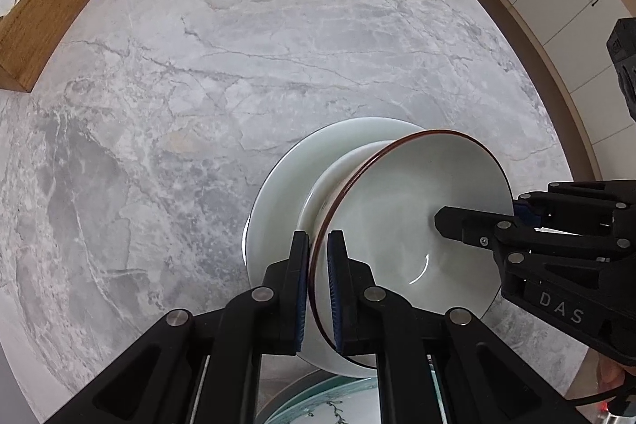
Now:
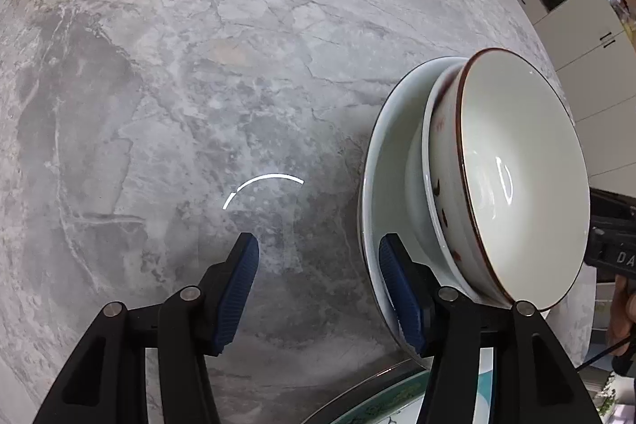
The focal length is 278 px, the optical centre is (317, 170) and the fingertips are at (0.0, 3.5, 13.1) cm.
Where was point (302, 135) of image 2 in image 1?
[240, 199]
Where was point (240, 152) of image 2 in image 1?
[199, 218]
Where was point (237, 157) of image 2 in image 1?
[197, 223]
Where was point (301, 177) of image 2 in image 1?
[242, 231]
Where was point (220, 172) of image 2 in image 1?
[187, 235]
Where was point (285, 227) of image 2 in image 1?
[235, 267]
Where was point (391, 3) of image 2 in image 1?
[315, 54]
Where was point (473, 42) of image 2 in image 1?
[407, 65]
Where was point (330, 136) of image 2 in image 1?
[260, 196]
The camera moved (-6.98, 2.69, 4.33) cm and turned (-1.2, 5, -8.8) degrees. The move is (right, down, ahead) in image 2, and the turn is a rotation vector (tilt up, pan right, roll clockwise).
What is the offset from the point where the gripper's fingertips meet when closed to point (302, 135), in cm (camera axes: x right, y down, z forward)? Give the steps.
Same point in image 1: (240, 199)
Lens distortion: small
Without the rotation = (240, 199) rotated by (1.2, -5, 8.8) degrees = (210, 180)
Shift in x = 210 − 302 = -92 px
Pixels from centre = 210 − 317 = -107 px
Depth = (focal length × move right − pixels from centre × move ahead) ÷ shift = (278 × (-6.98) − (-107) × 4.33) ÷ (-92) = (-1940.44 − (-463.31)) ÷ (-92) = -1477.13 ÷ (-92) = 16.1 cm
Right of the camera = (x − centre x) × depth ÷ focal length = (302 − 317) × 16.1 ÷ 278 = -0.9 cm
Down from the camera = (y − centre y) × depth ÷ focal length = (135 − 170) × 16.1 ÷ 278 = -2.0 cm
Offset = (right, down, depth) − fingertips = (-0.9, -2.0, 16.1) − (0.0, 3.5, 13.1) = (-0.9, -5.5, 3.0) cm
Between the fingers? no
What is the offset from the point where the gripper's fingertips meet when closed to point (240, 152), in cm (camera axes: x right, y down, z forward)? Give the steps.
Same point in image 1: (199, 218)
Lens distortion: too large to triangulate
Depth by eye ≈ 14.2 cm
Right of the camera = (x − centre x) × depth ÷ focal length = (240 − 317) × 14.2 ÷ 278 = -3.9 cm
Down from the camera = (y − centre y) × depth ÷ focal length = (152 − 170) × 14.2 ÷ 278 = -0.9 cm
Offset = (right, down, depth) − fingertips = (-3.9, -0.9, 14.2) − (0.0, 3.5, 13.1) = (-3.9, -4.4, 1.1) cm
Between the fingers? no
